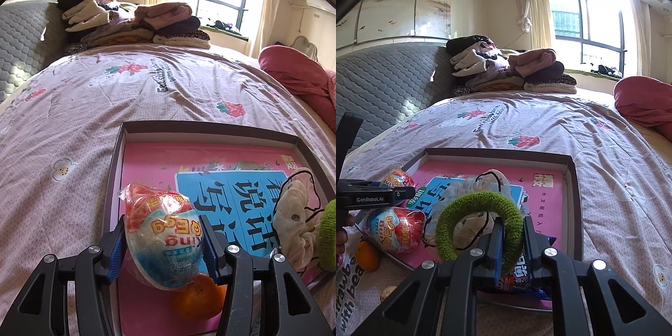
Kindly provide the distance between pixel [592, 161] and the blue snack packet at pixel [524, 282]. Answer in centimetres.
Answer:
26.2 cm
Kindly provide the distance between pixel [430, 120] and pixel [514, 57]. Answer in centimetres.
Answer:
83.4 cm
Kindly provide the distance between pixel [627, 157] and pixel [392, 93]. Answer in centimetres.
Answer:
111.8 cm
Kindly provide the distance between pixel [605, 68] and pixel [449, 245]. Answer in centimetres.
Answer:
327.5 cm
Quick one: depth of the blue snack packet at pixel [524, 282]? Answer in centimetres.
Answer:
9.8 cm
